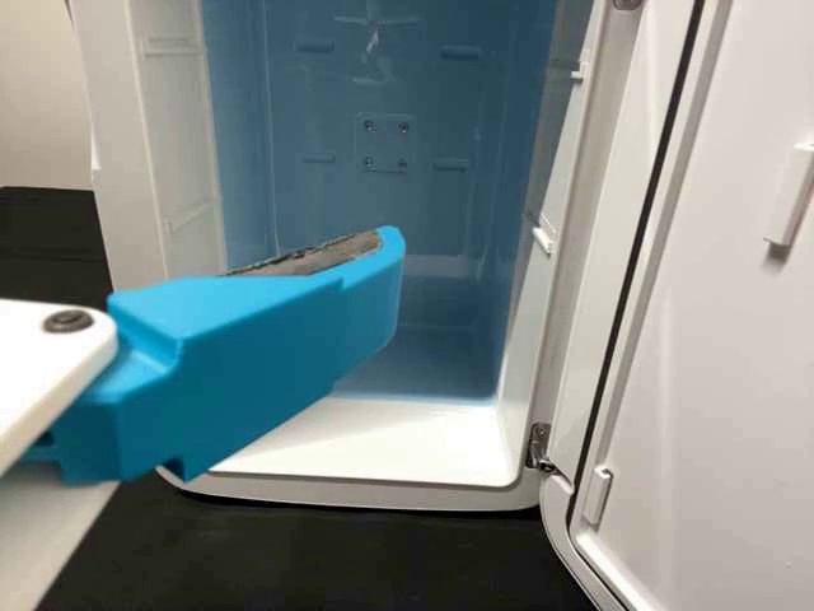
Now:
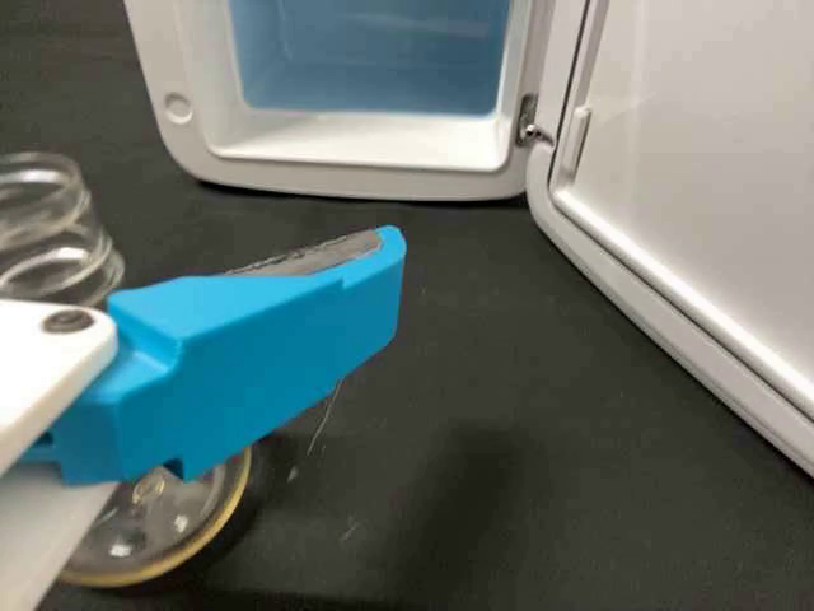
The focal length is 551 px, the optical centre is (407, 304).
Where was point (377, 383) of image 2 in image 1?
out of view
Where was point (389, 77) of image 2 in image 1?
[381, 341]
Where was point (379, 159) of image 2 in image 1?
[378, 472]
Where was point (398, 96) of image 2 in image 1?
[392, 369]
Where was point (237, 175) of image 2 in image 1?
[218, 486]
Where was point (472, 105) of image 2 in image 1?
[468, 383]
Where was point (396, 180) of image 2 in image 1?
[395, 493]
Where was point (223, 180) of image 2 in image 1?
[201, 490]
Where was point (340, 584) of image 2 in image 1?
out of view
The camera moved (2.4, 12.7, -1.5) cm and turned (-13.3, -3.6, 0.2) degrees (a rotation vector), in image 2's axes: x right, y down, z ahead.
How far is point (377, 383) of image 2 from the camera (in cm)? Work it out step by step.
Match in image 1: out of view, so can't triangulate
Estimated depth ≈ 27.0 cm
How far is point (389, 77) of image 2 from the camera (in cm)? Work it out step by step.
Match in image 1: (381, 341)
Lens distortion: small
Corrected for the turn = (381, 341) rotated by (13.3, 3.6, -0.2) degrees = (416, 212)
Shift in y = 212 − 77 = 135 px
Pixels from centre = 212 − 304 = -92 px
Depth = (focal length × move down − pixels from centre × move ahead) / shift = (551 × 12.7 − (-92) × (-1.5)) / 135 = (6997.7 − 138) / 135 = 6859.7 / 135 = 50.8 cm
